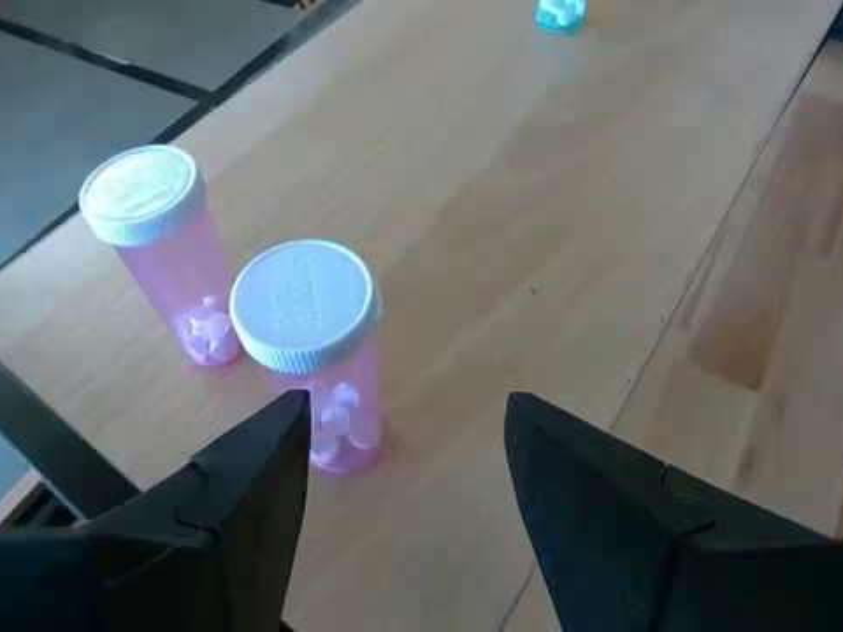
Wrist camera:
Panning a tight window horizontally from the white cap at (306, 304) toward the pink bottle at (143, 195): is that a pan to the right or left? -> left
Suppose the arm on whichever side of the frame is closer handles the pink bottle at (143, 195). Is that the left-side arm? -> yes
